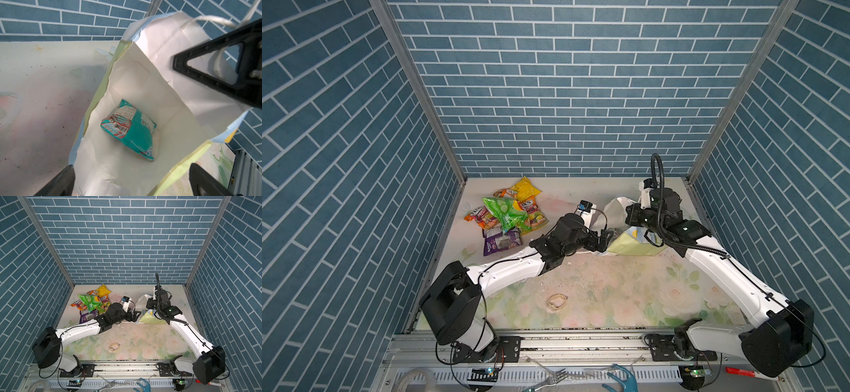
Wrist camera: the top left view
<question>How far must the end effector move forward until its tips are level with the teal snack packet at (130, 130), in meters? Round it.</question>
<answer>Close to 0.14 meters.</answer>
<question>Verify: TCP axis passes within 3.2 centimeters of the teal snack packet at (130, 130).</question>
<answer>no</answer>
